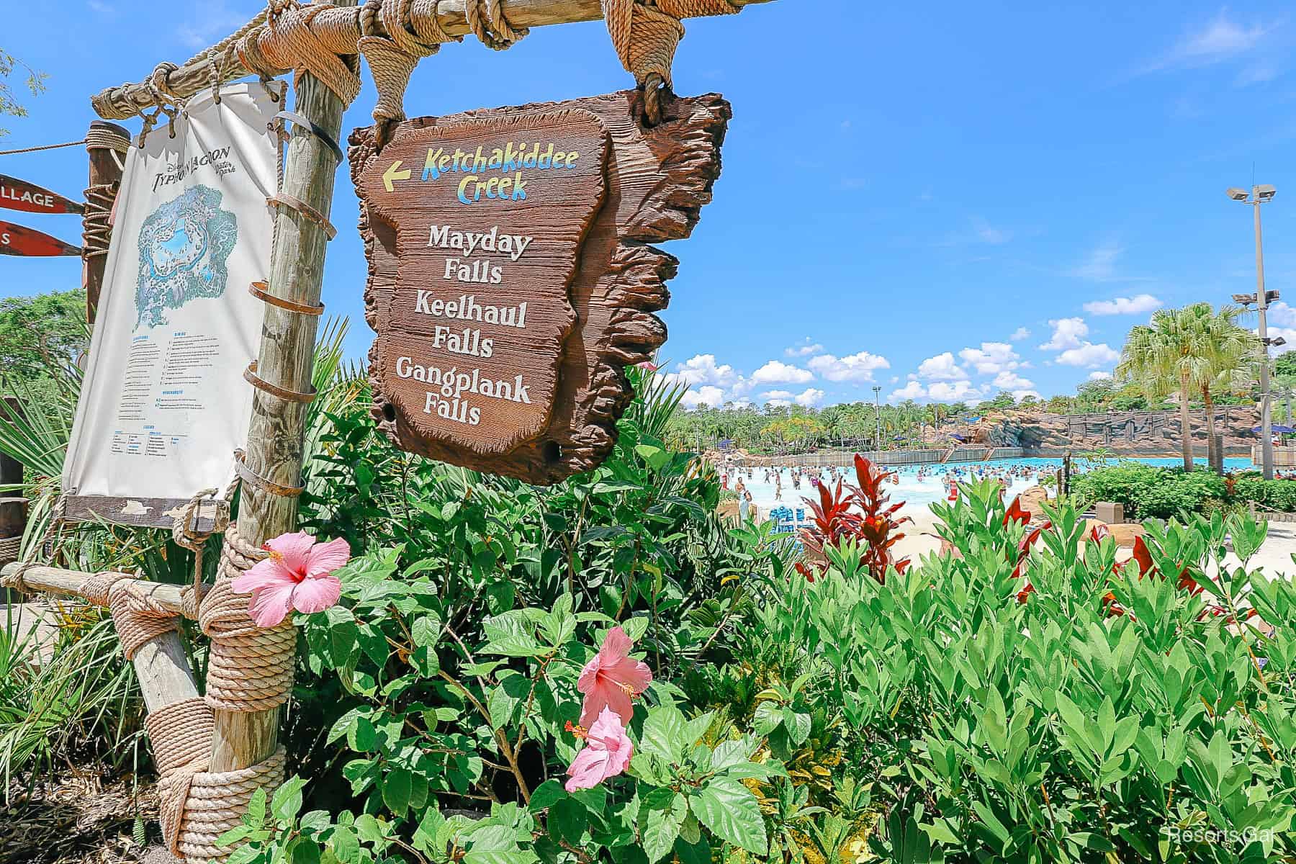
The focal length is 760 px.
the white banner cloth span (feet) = 4
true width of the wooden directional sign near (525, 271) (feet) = 3
